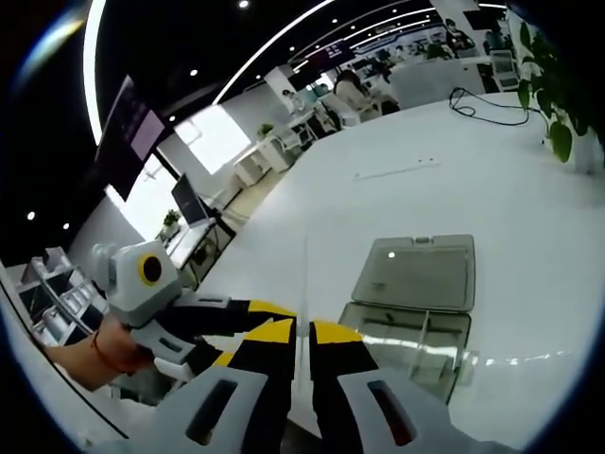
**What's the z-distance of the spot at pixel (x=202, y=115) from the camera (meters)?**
Close to 4.303 m.

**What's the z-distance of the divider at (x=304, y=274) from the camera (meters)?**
Close to 0.400 m.

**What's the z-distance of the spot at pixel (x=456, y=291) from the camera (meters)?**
Close to 0.177 m.

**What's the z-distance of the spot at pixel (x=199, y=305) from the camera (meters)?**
Close to 0.165 m.

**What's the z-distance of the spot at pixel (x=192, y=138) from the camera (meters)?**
Close to 4.190 m.

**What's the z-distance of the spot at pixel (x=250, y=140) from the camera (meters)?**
Close to 5.184 m.

